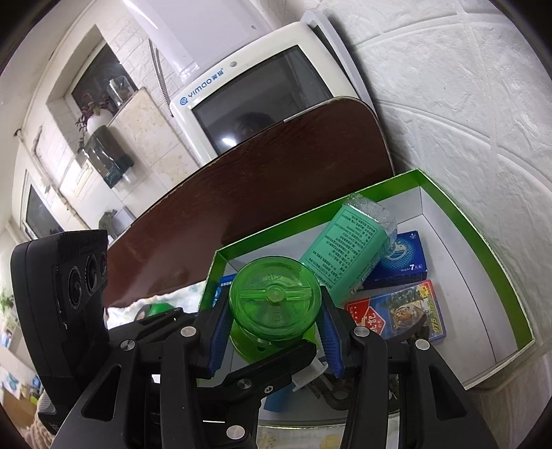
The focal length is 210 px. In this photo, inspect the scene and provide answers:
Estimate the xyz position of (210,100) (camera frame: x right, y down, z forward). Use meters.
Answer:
(-0.081, -0.171, 0.220)

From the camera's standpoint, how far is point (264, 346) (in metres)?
0.114

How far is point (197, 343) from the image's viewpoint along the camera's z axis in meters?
0.071

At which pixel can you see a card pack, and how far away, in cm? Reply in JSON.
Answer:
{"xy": [400, 314], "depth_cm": 14.8}

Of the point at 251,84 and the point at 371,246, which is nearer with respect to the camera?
the point at 371,246

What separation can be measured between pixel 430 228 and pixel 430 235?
0.011 metres

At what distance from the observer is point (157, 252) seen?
0.307 m

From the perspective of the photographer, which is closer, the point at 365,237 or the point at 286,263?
the point at 286,263

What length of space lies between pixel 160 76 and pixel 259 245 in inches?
18.26

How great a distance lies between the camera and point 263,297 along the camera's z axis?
0.098 m

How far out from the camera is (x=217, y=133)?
23.9 centimetres

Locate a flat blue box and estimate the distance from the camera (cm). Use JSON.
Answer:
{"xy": [403, 262], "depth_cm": 18.0}

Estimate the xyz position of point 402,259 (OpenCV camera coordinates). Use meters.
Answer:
(0.126, 0.024, 0.183)

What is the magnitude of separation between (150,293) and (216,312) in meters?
0.389

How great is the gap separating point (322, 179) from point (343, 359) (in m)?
0.193

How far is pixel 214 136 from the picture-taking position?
0.791ft

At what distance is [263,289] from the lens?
0.329 feet

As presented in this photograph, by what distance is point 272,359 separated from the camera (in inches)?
3.62

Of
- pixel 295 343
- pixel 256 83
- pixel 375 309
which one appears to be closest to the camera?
pixel 295 343
